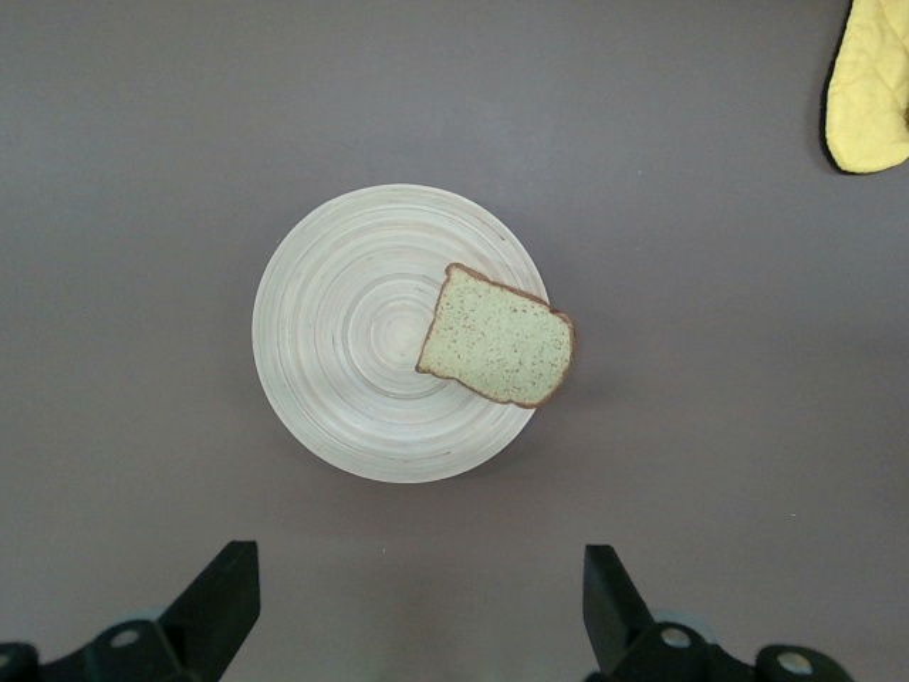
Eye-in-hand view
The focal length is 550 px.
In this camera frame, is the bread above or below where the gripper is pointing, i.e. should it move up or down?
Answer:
Up.
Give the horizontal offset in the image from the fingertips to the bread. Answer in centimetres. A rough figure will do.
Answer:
5 cm to the right.
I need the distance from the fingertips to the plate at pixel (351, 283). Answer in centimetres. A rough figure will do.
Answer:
Roughly 43 cm.
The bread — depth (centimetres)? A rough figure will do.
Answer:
Roughly 53 cm.
